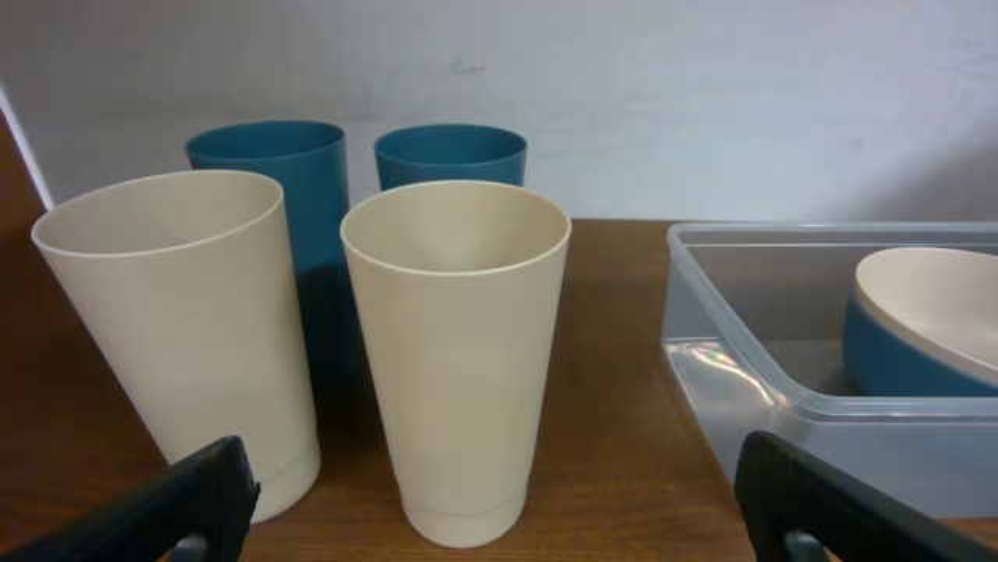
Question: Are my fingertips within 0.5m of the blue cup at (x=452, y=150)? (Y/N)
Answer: Y.

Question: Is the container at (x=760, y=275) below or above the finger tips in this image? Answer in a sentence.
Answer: The container at (x=760, y=275) appears above the finger tips in the image.

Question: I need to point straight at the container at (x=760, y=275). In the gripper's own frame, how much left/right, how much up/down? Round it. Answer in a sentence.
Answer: Aligning the claw with the container at (x=760, y=275) in gripper coordinates takes 0.20m to the right and 0.09m down.

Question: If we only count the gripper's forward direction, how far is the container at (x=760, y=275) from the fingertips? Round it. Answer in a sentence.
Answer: Along where the gripper points, the separation between its tips and the container at (x=760, y=275) is 0.28m.

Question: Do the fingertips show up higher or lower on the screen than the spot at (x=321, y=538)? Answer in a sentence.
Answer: In the 2D image, the fingertips appear higher than the spot at (x=321, y=538).

